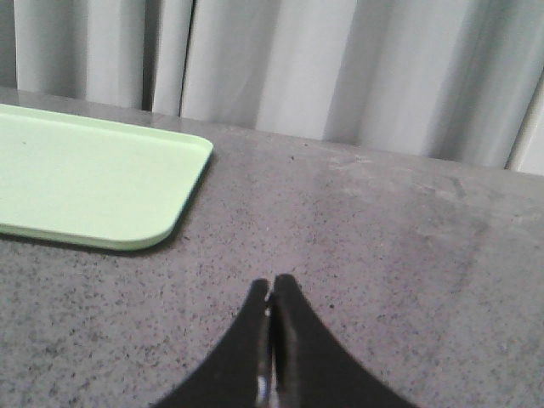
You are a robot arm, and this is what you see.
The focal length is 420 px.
> Where does the tray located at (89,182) sit laterally compared with the fingertips? (Unit: mm) A rough figure will do.
left: 174 mm
> I need the approach-axis distance from the fingertips to the tray. (Unit: mm) A rough figure will do.
275 mm
